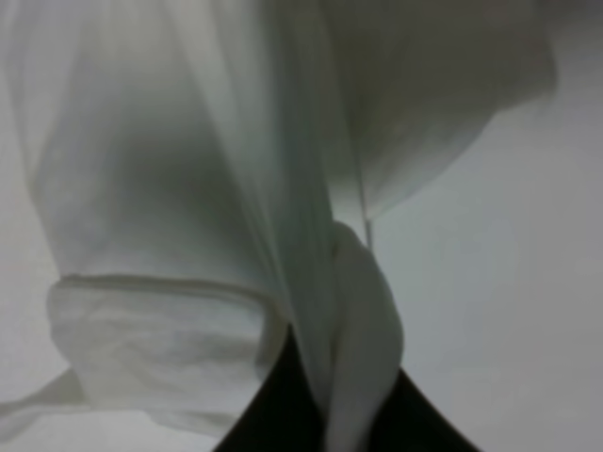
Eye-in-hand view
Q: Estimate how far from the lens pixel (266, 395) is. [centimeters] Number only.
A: 9.3
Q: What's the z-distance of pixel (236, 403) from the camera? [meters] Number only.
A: 0.220
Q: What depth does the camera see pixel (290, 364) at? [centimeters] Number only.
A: 10.2
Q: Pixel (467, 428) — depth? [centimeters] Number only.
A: 26.9
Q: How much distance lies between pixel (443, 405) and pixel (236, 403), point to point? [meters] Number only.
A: 0.102
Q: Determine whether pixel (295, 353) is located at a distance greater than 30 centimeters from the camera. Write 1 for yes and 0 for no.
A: 0
